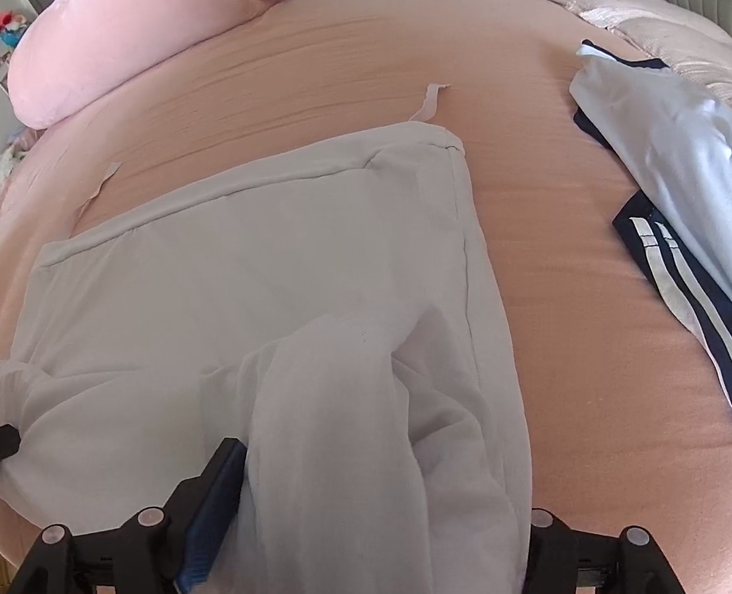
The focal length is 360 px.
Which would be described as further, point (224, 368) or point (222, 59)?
point (222, 59)

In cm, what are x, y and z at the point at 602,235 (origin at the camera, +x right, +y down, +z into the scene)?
(12.1, -3.6, 15.5)

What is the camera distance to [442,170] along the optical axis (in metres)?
0.19

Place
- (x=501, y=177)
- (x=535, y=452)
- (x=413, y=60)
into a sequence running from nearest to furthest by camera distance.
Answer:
1. (x=535, y=452)
2. (x=501, y=177)
3. (x=413, y=60)

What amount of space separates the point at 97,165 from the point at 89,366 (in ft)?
1.03

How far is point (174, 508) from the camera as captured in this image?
0.217ft

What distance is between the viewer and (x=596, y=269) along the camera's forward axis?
146 mm

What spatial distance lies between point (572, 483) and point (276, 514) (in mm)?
103

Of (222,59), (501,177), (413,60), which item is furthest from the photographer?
(222,59)

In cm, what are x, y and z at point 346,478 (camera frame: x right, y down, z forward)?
(-0.4, 4.2, 7.6)

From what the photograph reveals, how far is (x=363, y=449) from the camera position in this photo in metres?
0.08

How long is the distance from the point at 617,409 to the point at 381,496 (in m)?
0.10

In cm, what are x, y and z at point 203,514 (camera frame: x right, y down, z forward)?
(-3.8, 5.0, 6.7)

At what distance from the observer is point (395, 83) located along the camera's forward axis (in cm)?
26.2

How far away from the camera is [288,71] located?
1.057 ft

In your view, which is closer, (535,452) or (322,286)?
(535,452)

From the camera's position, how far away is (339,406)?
8.7 centimetres

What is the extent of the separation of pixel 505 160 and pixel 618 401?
0.14 metres

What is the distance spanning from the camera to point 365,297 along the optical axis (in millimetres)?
154

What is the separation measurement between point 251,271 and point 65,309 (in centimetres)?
17.1

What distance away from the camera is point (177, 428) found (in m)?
0.14

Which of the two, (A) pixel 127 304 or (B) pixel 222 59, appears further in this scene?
(B) pixel 222 59

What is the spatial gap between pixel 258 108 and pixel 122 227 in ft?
0.51
